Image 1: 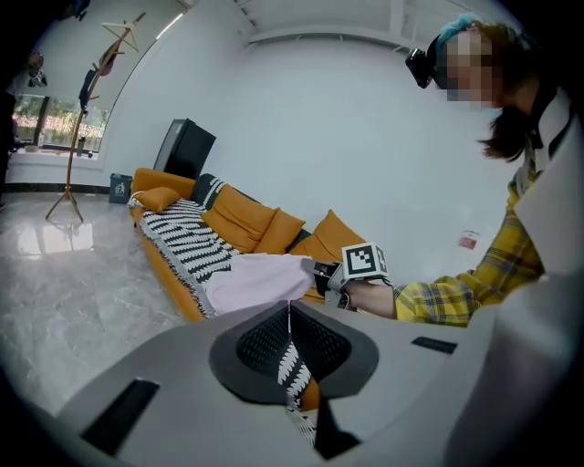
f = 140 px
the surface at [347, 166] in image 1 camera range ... 31 inches
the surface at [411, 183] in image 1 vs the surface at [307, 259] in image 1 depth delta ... 12 inches
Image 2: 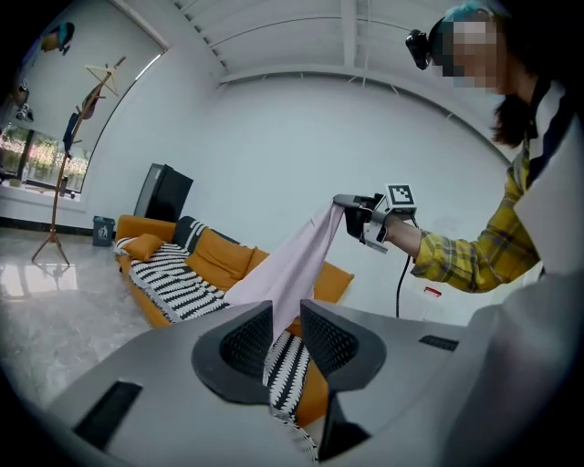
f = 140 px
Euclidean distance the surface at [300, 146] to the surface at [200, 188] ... 44 inches
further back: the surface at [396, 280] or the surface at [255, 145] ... the surface at [255, 145]
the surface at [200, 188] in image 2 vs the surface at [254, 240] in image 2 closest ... the surface at [254, 240] in image 2
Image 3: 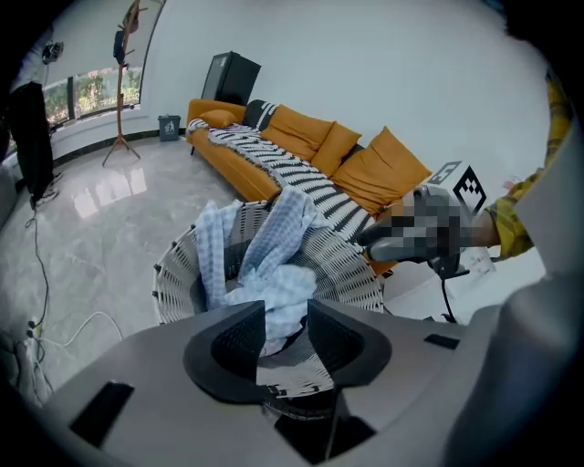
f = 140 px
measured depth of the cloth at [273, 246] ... 14 inches
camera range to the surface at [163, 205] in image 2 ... 44 inches
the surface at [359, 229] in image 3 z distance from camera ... 20 inches
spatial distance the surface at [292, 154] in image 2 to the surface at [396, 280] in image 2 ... 49 inches
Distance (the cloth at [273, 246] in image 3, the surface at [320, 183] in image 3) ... 19 inches
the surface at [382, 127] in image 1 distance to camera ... 27 inches
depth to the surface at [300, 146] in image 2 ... 42 inches
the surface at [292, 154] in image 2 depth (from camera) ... 42 inches
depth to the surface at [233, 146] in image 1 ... 45 inches
